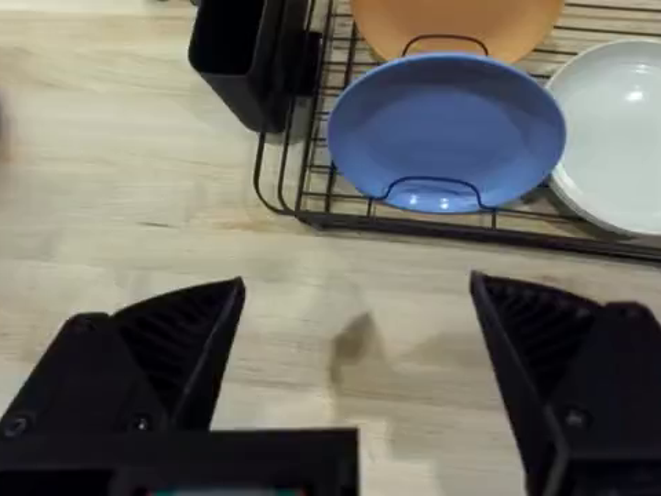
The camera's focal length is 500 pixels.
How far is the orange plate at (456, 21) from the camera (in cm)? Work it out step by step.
Actual size ≈ 16.6 cm
Edges: (358, 31), (551, 31)
Size in pixels = 551 − 358 = 193 px
Depth = focal length × actual size / size in pixels = 500 × 16.6 / 193 = 43.0 cm
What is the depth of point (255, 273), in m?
0.460
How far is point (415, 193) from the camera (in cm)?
44.3
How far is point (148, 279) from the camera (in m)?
0.466
